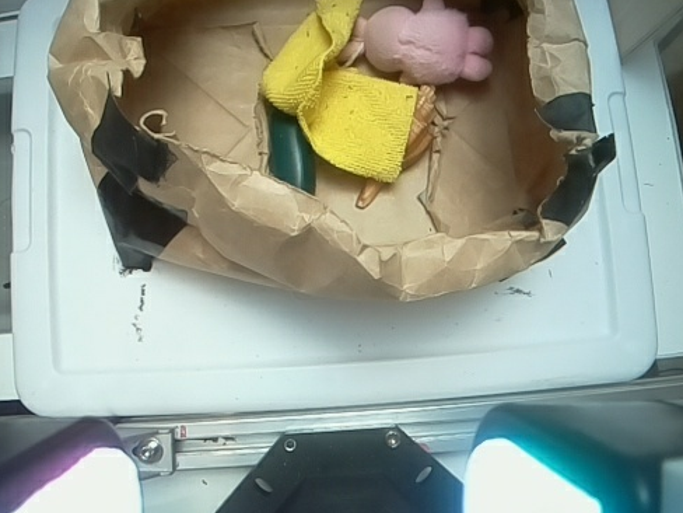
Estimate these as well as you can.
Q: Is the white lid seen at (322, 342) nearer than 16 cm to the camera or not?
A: No
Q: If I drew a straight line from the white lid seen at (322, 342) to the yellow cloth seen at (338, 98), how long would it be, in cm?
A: 14.2
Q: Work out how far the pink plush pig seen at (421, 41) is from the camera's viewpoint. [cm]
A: 27.1
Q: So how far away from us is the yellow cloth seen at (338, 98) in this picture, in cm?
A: 27.2
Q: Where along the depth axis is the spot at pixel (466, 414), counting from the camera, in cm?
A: 27.7
